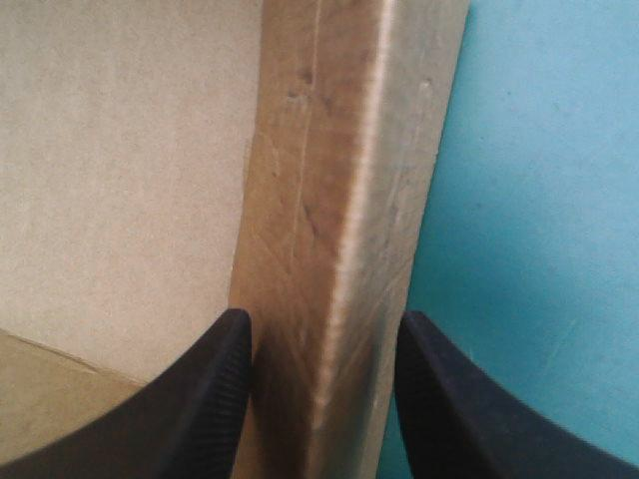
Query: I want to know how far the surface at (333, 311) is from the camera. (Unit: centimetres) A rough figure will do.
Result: 9 cm
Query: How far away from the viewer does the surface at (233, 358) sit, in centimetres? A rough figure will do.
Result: 10 cm
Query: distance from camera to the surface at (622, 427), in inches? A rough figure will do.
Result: 6 in
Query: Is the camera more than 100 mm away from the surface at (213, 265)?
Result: yes
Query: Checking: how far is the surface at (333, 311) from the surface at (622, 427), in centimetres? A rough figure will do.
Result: 13 cm
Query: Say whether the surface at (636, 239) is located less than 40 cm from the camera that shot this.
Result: yes
